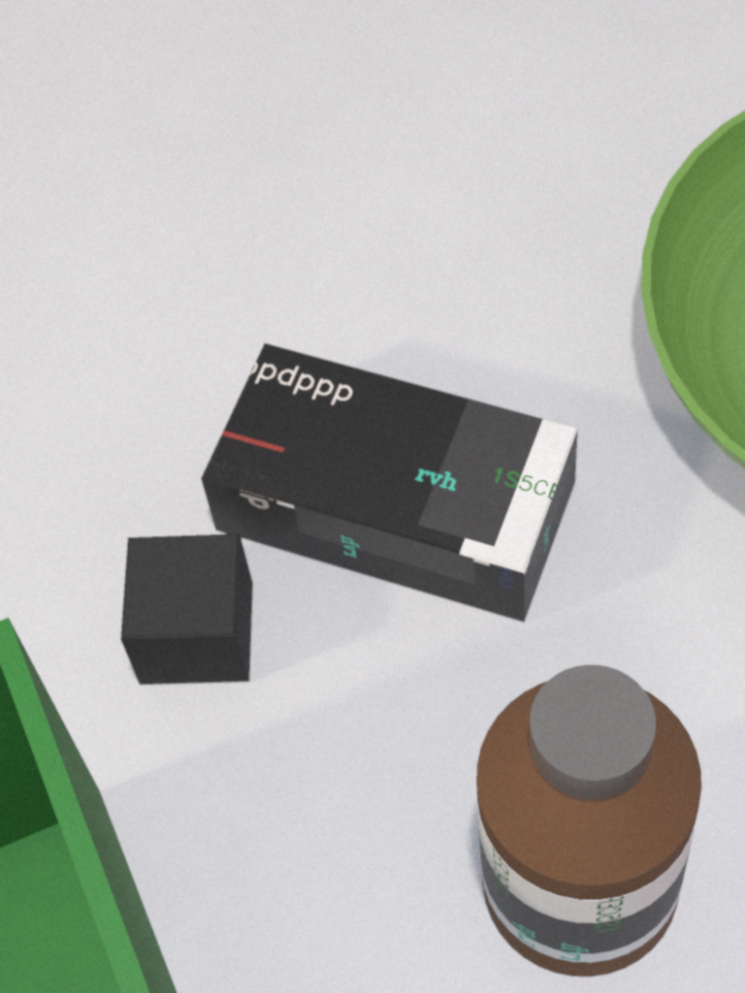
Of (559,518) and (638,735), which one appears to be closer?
(638,735)

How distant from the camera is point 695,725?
0.58 m

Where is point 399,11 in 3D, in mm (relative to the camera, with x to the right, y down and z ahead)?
(10, -185, 738)

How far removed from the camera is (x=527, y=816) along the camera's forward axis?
0.48 metres

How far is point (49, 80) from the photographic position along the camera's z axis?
2.403 feet

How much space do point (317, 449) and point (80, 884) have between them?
0.492ft

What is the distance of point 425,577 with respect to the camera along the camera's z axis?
1.979 ft

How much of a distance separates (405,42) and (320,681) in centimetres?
26.4

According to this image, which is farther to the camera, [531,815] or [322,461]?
[322,461]

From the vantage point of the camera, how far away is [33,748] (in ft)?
1.53

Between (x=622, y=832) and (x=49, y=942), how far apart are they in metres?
0.18

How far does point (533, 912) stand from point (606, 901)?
1.09 inches

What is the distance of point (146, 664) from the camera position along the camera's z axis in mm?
591

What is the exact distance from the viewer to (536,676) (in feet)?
1.96

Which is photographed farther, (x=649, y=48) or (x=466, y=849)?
(x=649, y=48)

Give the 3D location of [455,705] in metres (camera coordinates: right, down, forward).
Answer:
(0.025, 0.064, 0.594)

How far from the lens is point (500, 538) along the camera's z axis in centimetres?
58.1
